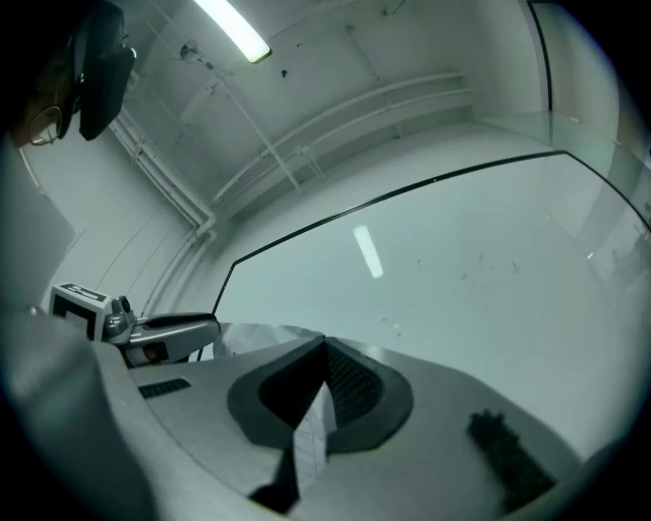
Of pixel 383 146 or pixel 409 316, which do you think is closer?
pixel 409 316

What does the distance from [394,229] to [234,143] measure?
2.40 metres

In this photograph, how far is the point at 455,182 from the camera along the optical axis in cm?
23.1

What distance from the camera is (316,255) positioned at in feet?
0.96

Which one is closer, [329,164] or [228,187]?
[228,187]

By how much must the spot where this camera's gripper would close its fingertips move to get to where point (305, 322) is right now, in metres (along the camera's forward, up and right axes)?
(0.112, -0.039, -0.026)

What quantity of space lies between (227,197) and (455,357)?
2578 millimetres

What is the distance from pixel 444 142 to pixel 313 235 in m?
1.57

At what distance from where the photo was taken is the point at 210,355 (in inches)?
10.68

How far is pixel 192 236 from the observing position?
1562mm

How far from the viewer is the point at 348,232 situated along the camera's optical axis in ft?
0.95

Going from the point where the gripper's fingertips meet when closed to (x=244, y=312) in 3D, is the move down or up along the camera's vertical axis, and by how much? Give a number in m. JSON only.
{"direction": "down", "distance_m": 0.061}

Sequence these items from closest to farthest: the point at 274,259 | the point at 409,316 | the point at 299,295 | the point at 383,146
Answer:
the point at 409,316
the point at 299,295
the point at 274,259
the point at 383,146

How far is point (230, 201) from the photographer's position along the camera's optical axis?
193.2 centimetres

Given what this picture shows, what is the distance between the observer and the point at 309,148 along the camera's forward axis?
1247mm

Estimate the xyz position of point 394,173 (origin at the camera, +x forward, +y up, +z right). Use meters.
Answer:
(0.979, 0.631, 0.483)

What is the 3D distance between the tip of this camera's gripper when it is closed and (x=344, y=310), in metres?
0.10

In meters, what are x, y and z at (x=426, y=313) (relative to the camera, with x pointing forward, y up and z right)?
(0.150, -0.060, 0.111)

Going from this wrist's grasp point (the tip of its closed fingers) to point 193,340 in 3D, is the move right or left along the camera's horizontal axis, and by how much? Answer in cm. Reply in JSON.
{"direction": "left", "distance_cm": 13.8}

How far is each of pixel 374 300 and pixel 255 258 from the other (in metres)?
0.35

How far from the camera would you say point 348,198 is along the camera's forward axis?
3.394 ft

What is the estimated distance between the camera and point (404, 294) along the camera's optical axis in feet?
0.57

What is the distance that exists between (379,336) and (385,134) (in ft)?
7.09

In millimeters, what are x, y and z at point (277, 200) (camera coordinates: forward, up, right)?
(1940, 799, -680)

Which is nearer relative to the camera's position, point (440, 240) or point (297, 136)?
point (440, 240)

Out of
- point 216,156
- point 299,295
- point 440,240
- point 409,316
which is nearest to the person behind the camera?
point 409,316

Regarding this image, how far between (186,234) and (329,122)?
2.17 metres
